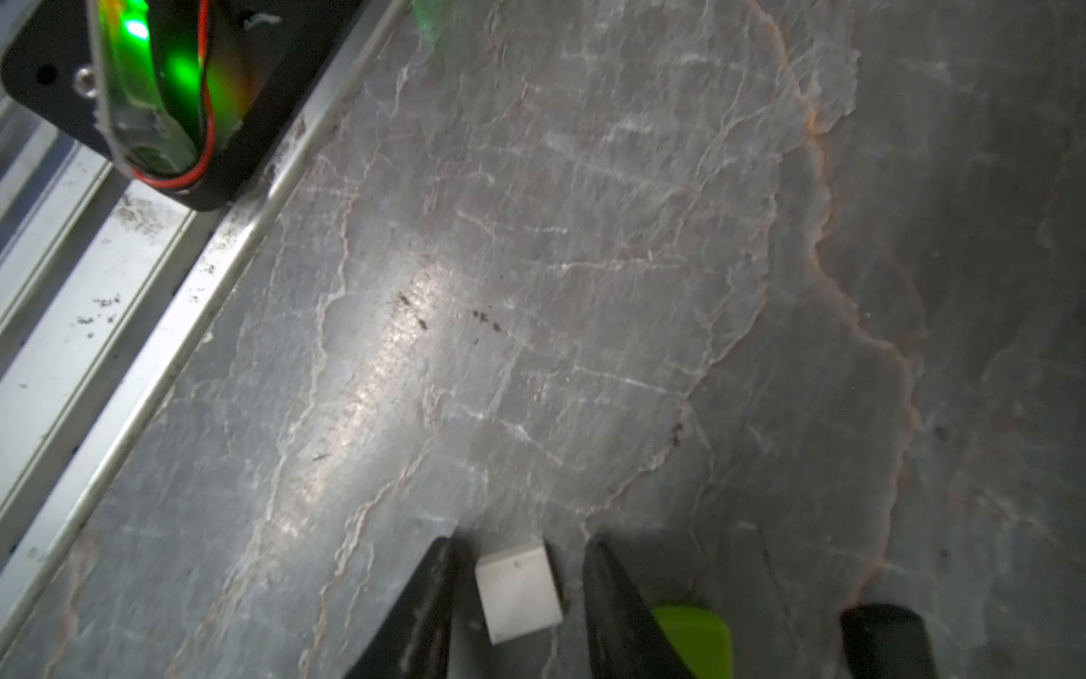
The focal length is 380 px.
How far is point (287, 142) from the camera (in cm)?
11.0
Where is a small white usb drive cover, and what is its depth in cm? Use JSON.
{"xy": [516, 588], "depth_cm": 9.4}
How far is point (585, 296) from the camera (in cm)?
10.3
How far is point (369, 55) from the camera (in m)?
0.11
